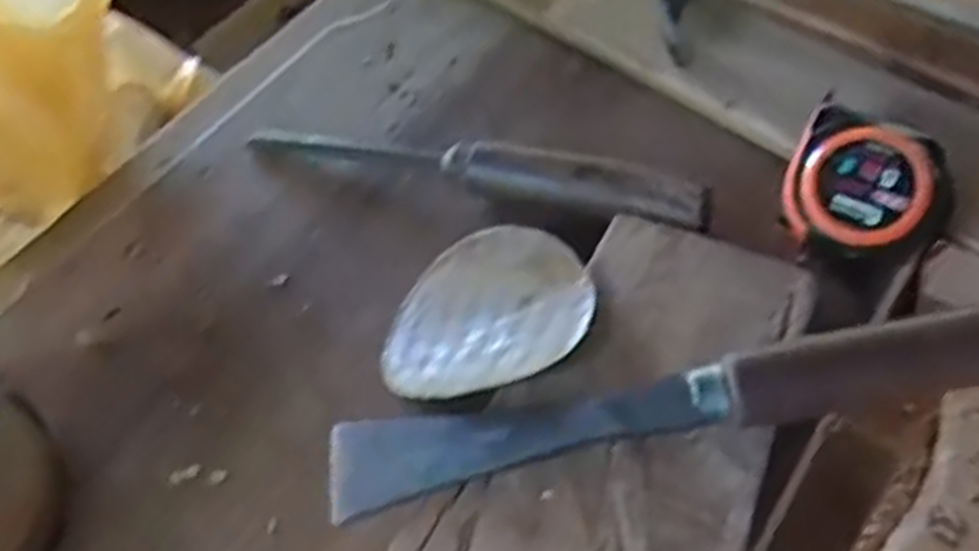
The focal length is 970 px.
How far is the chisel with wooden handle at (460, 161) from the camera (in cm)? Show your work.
Edges: (257, 131), (709, 218)
True size ~ 22.0 cm
Size in pixels = sqrt((709 - 257)**2 + (218 - 131)**2) = 460 px
Distance from the camera = focal length * true size / size in pixels = 970 * 22.0 / 460 = 46.4 cm
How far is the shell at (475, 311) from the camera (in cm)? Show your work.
Edges: (381, 376), (588, 273)
True size ~ 9.7 cm
Size in pixels = sqrt((588 - 381)**2 + (376 - 273)**2) = 231 px
Distance from the camera = focal length * true size / size in pixels = 970 * 9.7 / 231 = 40.7 cm
